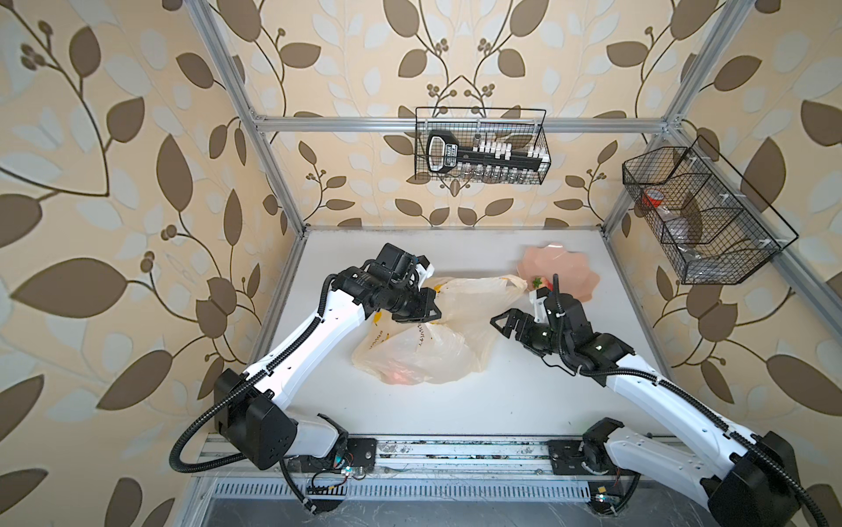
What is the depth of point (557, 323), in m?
0.62
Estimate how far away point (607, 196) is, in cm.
114.2
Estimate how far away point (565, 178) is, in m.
1.09
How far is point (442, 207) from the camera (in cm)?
119.8
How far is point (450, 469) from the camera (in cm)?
74.8
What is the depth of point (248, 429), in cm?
40.1
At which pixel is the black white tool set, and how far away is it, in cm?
(472, 160), 85.4 cm
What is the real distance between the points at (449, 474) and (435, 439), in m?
0.08
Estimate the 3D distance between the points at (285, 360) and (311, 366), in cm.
3.9
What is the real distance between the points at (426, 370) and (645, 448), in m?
0.45
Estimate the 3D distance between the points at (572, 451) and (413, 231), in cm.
83.2
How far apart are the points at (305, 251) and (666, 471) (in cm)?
113.3
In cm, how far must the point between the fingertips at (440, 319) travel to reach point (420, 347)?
8.1
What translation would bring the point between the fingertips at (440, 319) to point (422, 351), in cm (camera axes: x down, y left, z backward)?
7.6, 4.3, -0.5
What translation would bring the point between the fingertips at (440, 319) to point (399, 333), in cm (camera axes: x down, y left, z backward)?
4.0, 9.8, -2.8
